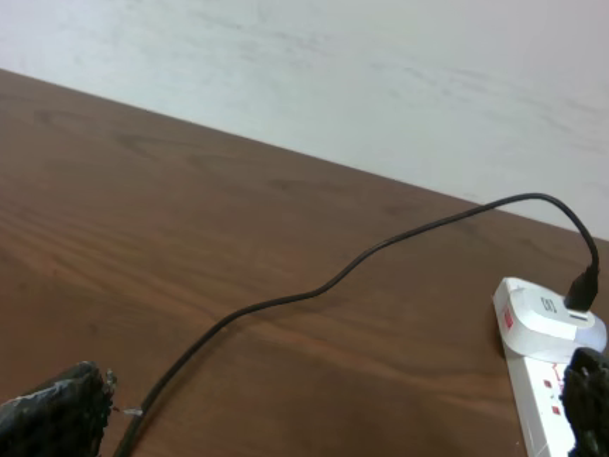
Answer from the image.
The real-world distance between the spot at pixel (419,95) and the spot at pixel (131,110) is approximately 39.0 centimetres.
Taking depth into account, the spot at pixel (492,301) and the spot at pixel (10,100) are 61.9 centimetres apart.
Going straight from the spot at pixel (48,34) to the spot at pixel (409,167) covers 52.3 centimetres.
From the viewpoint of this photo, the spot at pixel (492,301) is 42.0 centimetres away.
